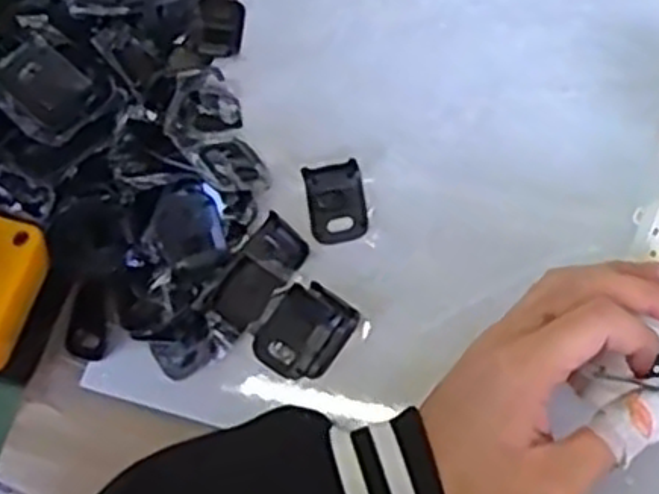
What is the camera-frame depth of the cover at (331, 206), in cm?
47.2
